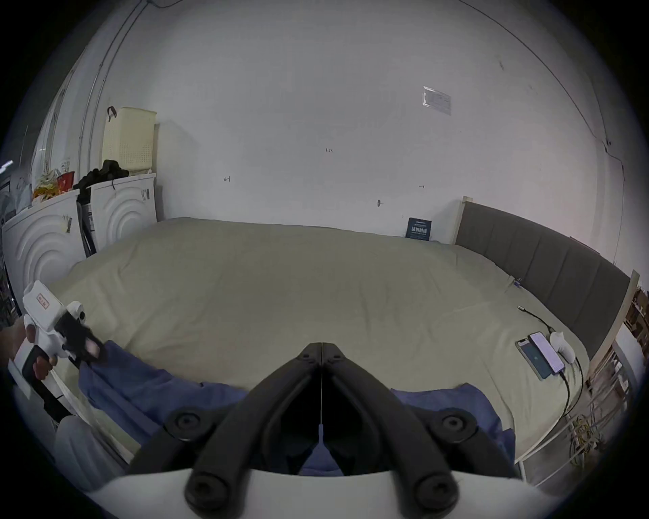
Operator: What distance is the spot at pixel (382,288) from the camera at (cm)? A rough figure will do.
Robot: Roughly 52 cm from the viewpoint.
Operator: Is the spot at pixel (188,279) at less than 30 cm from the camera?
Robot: No
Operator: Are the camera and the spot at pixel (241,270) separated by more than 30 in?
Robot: No
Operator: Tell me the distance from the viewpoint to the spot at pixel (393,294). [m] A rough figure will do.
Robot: Roughly 0.49 m.
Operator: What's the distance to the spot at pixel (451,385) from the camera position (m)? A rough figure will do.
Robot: That's 0.24 m.
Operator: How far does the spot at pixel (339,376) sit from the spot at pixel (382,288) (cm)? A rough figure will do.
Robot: I'd say 48 cm.
